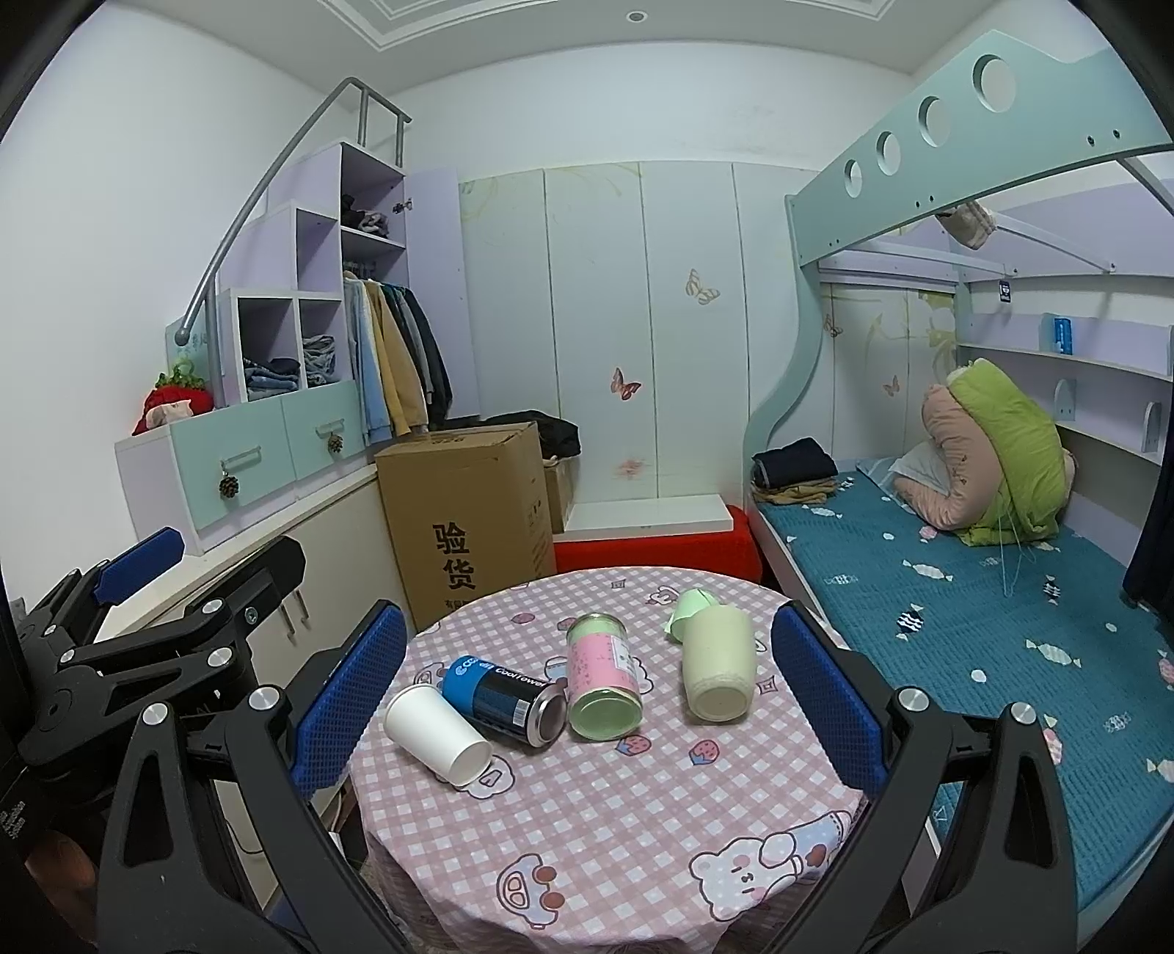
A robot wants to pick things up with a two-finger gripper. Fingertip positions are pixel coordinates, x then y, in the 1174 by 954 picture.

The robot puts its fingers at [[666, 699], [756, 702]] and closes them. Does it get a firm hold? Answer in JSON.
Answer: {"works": false, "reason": "slips"}

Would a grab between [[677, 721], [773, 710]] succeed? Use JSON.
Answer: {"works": false, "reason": "misses"}

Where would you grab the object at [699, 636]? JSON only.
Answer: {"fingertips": [[674, 661], [763, 658]]}

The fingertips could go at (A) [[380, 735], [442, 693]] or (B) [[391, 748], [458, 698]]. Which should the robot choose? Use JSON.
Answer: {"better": "A", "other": "blocked"}

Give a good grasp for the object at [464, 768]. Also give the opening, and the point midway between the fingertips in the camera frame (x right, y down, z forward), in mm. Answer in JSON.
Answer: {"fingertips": [[419, 763], [470, 719]], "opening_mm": 70, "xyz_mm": [-128, 240, 348]}

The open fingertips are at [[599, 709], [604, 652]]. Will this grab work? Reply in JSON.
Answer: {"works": false, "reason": "too_narrow"}

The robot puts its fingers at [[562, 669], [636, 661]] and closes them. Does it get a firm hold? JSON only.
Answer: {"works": true}

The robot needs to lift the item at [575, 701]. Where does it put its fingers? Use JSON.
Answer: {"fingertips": [[558, 674], [641, 665]]}

